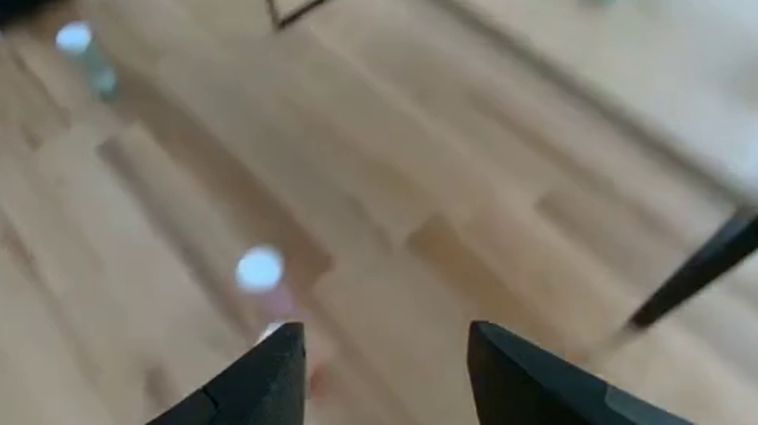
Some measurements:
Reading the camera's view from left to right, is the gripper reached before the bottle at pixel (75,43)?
No.
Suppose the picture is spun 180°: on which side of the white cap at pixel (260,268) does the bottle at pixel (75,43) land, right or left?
Right.
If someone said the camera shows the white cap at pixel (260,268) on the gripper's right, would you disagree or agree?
Disagree.
